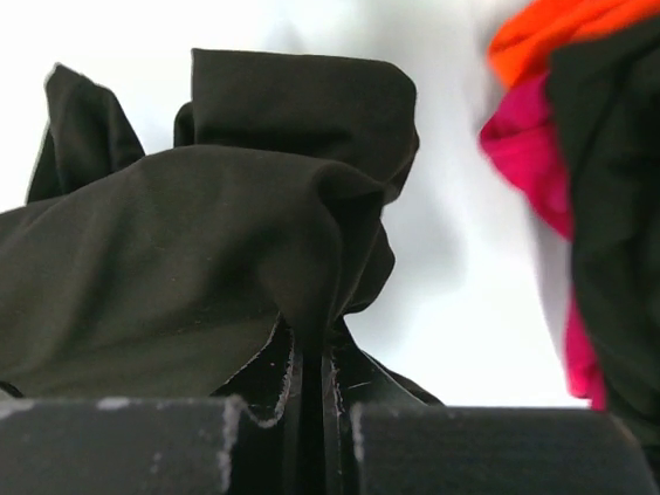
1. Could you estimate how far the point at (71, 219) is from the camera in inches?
Maybe 5.8 inches.
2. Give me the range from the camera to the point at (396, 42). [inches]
Its depth is about 10.6 inches.
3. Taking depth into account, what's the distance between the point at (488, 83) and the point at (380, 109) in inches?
About 5.2 inches apart.
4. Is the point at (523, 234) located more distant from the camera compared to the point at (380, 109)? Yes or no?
Yes
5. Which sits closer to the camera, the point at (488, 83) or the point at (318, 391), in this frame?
The point at (318, 391) is nearer the lens.
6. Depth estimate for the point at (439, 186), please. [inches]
It's 10.9 inches away.
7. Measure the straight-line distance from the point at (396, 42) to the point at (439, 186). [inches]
Close to 3.4 inches.
